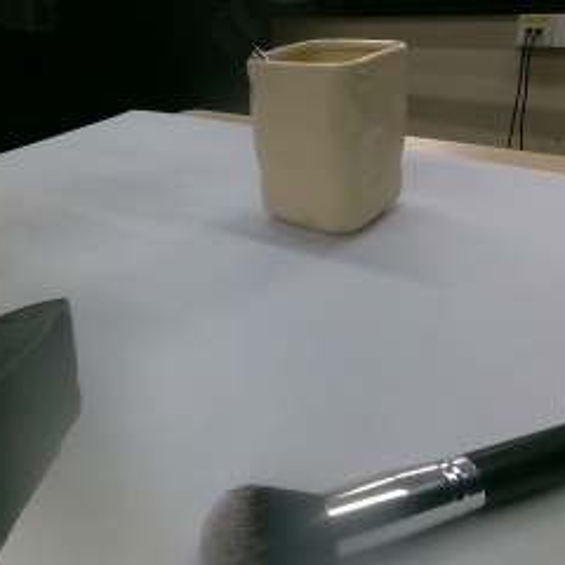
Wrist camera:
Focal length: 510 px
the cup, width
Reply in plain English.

Maybe 96 mm.

